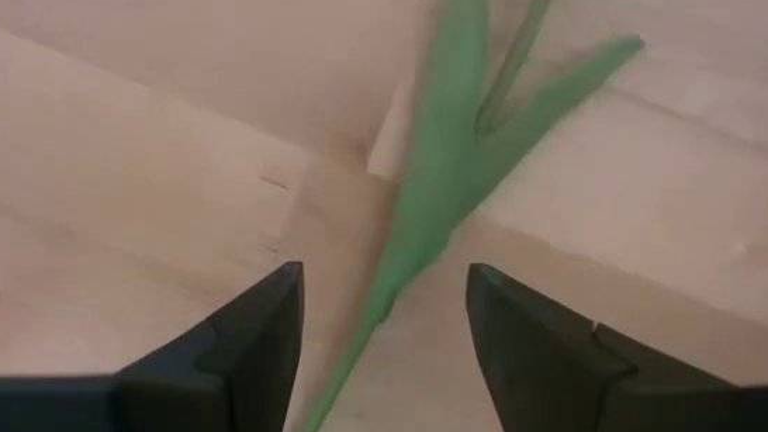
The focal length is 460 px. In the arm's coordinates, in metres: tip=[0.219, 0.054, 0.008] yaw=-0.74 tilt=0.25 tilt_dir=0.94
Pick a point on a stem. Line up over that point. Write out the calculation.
Stem: at (393, 280)
Going straight down, the gripper lands at: (386, 257)
Offset right in the picture ≈ 0.003 m
Offset up in the picture ≈ -0.007 m
Picture right, in the arm's axes = (cos(yaw), sin(yaw)) = (cos(-0.74), sin(-0.74)) = (0.738, -0.674)
Picture up, in the arm's axes = (-sin(yaw), cos(yaw)) = (0.674, 0.738)
Move = offset right * picture right + offset up * picture up = 0.003 * (0.738, -0.674) + (-0.007) * (0.674, 0.738) = (-0.003, -0.007) m
New position = tip + move = (0.219, 0.054) + (-0.003, -0.007) = (0.216, 0.047) m
Distance to move = sqrt((-0.003)^2 + (-0.007)^2) = 0.008 m
Already lined up (within 0.02 m)? 0.008 < 0.02, so yes
